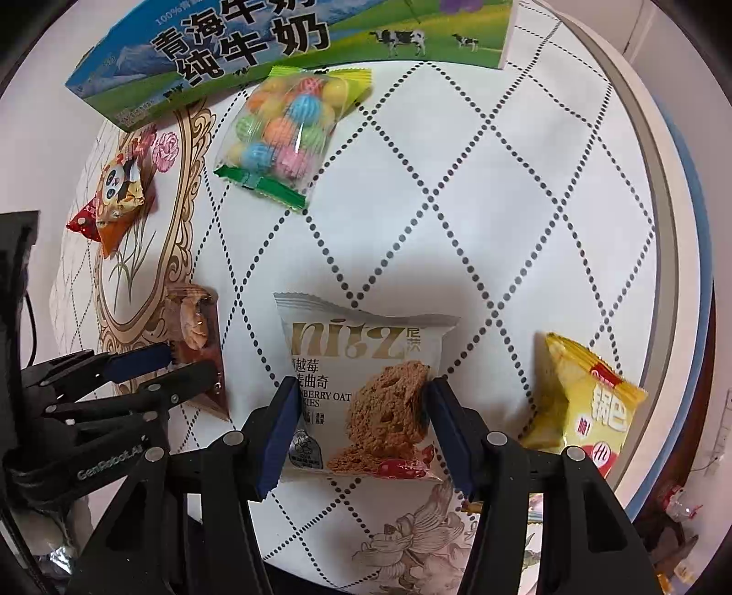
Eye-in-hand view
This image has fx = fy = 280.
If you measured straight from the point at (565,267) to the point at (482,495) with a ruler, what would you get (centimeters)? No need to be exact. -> Somewhere around 10cm.
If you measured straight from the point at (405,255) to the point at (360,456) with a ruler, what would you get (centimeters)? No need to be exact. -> Somewhere around 9cm.
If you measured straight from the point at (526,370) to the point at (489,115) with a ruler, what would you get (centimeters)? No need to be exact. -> Somewhere around 12cm.
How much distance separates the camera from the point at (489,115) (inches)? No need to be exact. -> Around 4in.
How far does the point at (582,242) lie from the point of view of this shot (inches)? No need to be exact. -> It's 4in away.
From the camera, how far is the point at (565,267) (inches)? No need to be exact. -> 4in or so.
